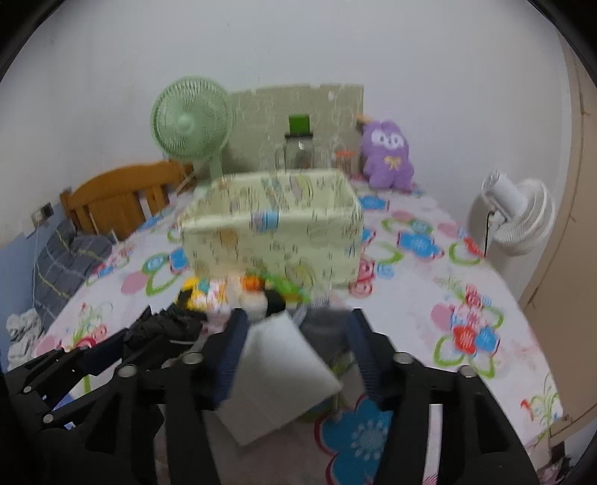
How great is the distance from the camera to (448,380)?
0.060 m

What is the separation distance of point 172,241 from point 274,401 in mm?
358

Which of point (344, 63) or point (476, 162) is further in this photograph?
point (476, 162)

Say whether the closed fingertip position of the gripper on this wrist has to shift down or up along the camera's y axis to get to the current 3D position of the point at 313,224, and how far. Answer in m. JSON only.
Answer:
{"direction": "up", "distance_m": 0.066}

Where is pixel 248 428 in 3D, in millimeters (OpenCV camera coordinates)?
(-34, 121, 125)

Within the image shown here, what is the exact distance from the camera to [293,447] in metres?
0.125

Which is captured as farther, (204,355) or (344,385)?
(344,385)

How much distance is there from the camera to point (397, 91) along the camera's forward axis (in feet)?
1.632

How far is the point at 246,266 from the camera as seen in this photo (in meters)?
0.247

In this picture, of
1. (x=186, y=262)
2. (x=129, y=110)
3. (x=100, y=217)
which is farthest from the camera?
(x=100, y=217)

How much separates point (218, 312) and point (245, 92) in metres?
0.637

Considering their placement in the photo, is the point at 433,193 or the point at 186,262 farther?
the point at 433,193

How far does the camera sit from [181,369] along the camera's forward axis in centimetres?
6.7

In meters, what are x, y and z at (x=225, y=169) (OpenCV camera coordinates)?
(-0.233, -0.282, 0.692)

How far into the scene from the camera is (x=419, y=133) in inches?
21.96

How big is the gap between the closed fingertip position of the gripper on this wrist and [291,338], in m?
0.030

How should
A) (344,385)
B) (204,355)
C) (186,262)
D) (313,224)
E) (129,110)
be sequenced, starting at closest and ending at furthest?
1. (204,355)
2. (344,385)
3. (313,224)
4. (186,262)
5. (129,110)

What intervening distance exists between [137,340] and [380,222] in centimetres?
39.5

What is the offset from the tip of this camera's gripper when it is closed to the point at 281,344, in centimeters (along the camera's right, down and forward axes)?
(-1.1, 2.3, 1.8)

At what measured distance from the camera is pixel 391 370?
6.8 cm

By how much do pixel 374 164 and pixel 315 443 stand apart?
0.568 metres

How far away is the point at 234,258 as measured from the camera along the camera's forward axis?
24.0 cm

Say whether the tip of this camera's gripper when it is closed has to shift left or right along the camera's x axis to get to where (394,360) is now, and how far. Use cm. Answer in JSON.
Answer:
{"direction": "right", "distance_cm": 3.4}

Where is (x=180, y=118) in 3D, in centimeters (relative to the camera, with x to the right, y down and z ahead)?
(-25.5, -30.3, 39.2)

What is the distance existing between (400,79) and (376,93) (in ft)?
0.306

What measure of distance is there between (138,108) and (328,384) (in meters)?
0.948

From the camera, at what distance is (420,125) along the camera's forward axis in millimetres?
544
